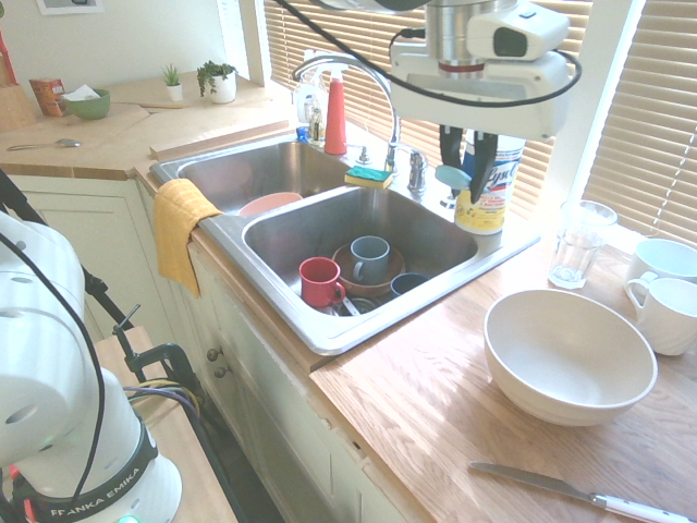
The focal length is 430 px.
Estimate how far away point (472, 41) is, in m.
0.38
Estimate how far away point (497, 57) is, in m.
0.39
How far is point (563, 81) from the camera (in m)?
0.38
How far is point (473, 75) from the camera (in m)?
0.43
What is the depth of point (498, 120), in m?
0.43
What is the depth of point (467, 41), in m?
0.39
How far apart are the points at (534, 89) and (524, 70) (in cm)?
2.1
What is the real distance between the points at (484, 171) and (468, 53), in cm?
13.6
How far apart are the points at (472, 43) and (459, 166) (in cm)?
15.3
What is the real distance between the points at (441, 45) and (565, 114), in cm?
13.4
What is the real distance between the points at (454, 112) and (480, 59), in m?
0.07
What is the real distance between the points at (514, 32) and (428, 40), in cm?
8.6
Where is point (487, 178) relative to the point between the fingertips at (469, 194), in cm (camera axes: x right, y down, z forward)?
1.2, -1.5, -2.9
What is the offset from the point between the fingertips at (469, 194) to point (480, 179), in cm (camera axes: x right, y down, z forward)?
0.2, -1.2, -3.8
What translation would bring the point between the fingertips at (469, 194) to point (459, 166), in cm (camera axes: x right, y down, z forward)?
-1.9, -3.0, -2.3
